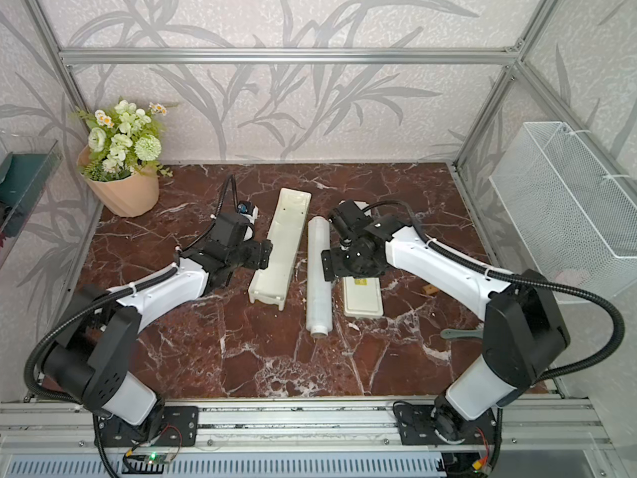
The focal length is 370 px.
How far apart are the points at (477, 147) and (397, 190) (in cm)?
29.6
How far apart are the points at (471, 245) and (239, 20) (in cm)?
86.9
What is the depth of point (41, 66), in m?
0.922
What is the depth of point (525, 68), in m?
0.939
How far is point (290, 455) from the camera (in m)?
0.727
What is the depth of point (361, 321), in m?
0.892
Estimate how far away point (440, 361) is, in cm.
83.5
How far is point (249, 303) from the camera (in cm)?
92.1
